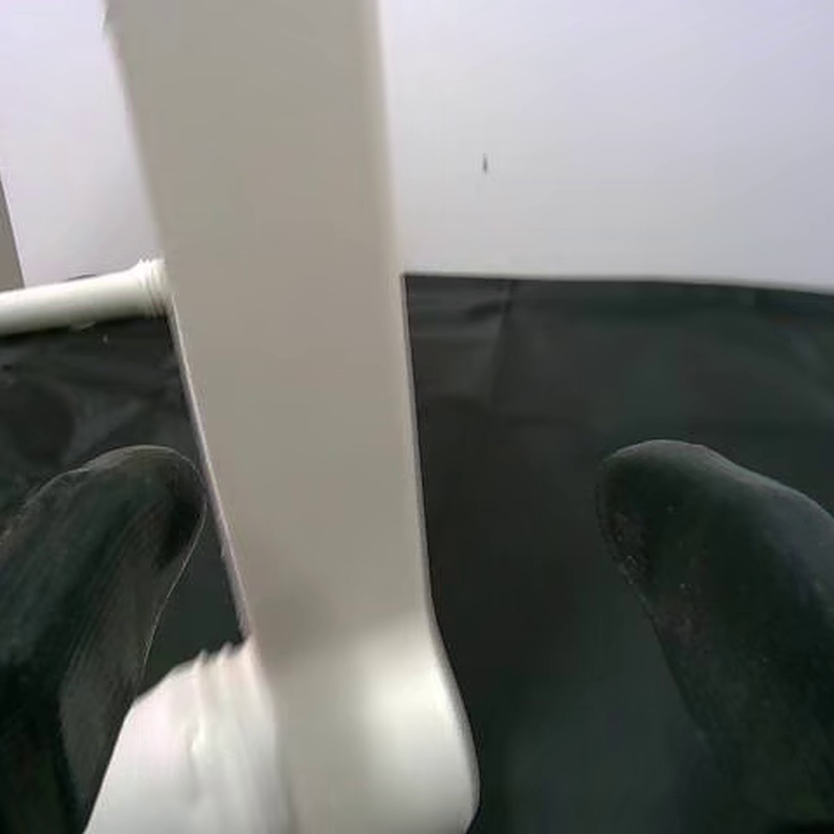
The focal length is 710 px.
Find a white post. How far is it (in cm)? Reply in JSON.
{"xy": [254, 96], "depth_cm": 9.9}
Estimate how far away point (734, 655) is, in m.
0.071
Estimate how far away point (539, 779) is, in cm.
17.5
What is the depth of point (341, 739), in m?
0.140
